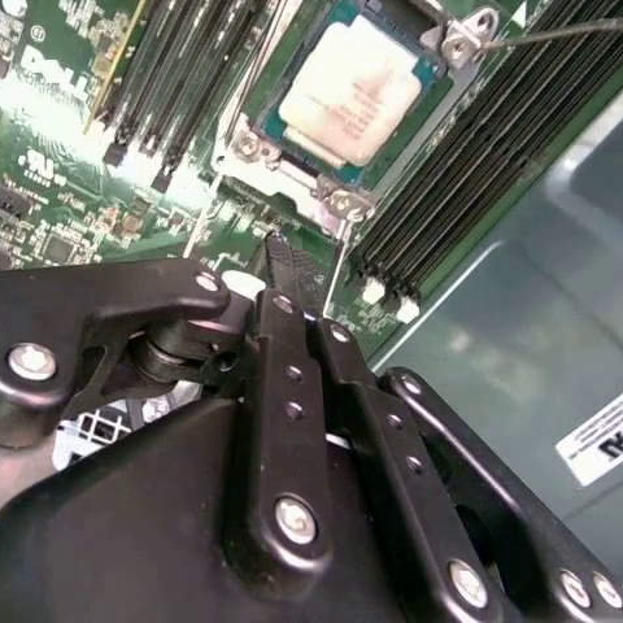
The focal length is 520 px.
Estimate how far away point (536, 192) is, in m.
0.22
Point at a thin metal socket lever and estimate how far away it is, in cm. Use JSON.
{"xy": [574, 31], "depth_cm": 15.1}
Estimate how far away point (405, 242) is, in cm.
23.1
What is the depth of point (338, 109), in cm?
19.5
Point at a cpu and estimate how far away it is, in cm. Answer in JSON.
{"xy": [351, 95], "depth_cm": 19.2}
